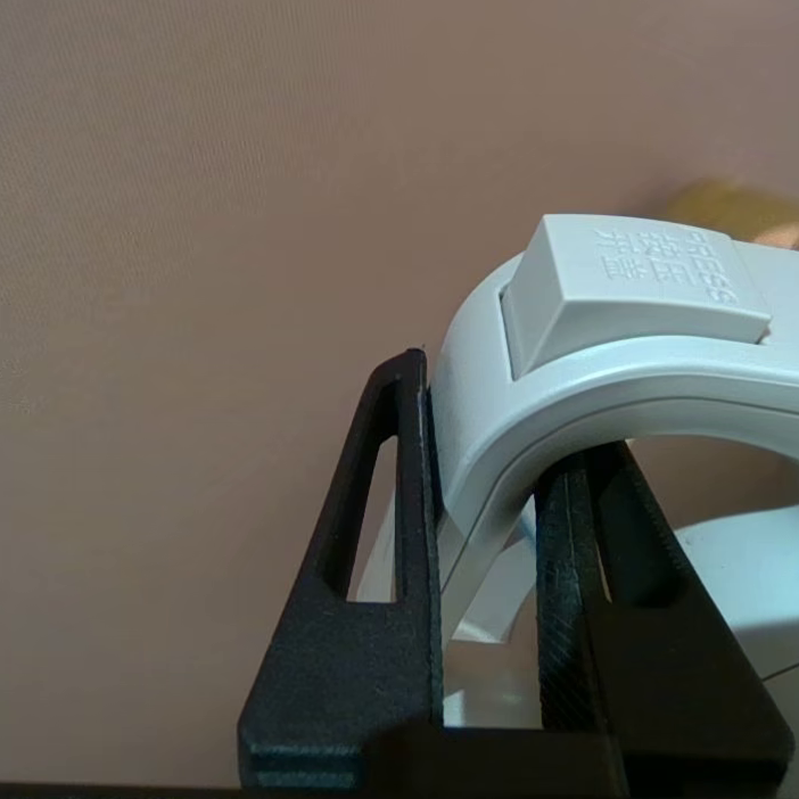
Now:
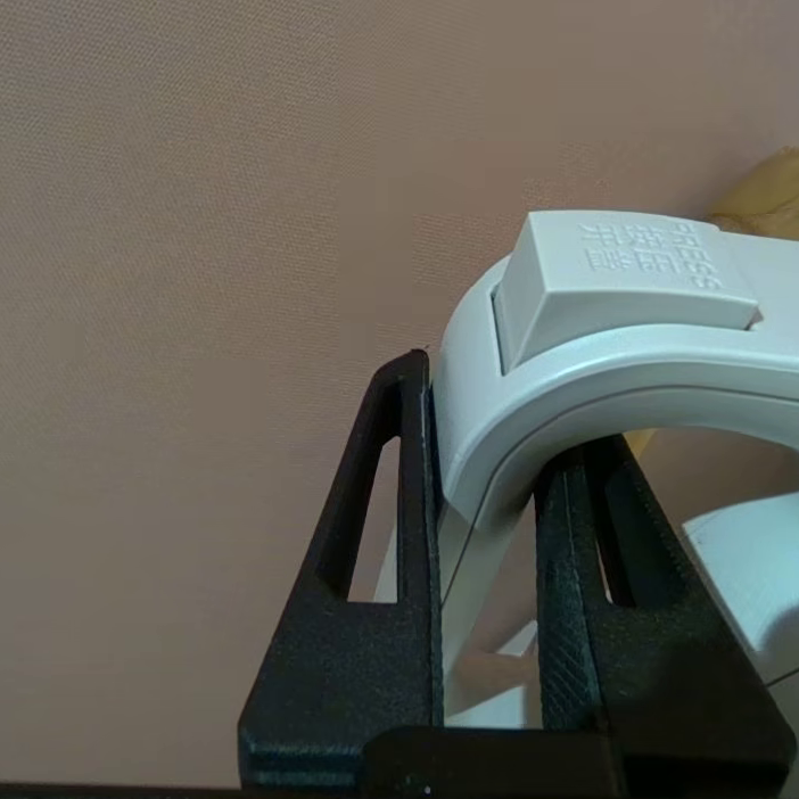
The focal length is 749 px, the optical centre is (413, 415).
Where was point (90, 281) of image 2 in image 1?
[39, 210]
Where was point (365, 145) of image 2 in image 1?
[334, 114]
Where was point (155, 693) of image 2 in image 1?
[51, 640]
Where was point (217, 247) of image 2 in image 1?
[175, 194]
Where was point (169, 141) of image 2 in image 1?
[139, 80]
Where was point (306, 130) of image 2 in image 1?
[278, 90]
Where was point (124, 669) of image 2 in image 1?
[22, 613]
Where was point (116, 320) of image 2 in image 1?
[61, 253]
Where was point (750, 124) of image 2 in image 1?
[689, 150]
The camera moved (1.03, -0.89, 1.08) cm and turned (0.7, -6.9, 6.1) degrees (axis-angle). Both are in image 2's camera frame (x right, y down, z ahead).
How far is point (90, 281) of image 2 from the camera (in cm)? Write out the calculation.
Match in image 1: (39, 210)
Lens distortion: small
With the camera's turn undone = (39, 210) rotated by (-0.7, 6.9, -6.1) degrees = (129, 264)
Parallax in x = 129 - 90 = 39 px
Pixels from centre = 129 - 413 = -284 px
Depth = (focal length * move right - pixels from centre * move ahead) / parallax = (749 * 1.03 - (-284) * 1.08) / 39 = (771.47 - (-306.72)) / 39 = 1078.19 / 39 = 27.6 cm
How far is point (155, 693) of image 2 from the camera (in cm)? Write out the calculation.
Match in image 1: (51, 640)
Lens distortion: small
With the camera's turn undone = (51, 640) rotated by (-0.7, 6.9, -6.1) degrees = (180, 670)
Parallax in x = 180 - 155 = 25 px
Pixels from centre = 180 - 413 = -233 px
Depth = (focal length * move right - pixels from centre * move ahead) / parallax = (749 * 1.03 - (-233) * 1.08) / 25 = (771.47 - (-251.64)) / 25 = 1023.11 / 25 = 40.9 cm
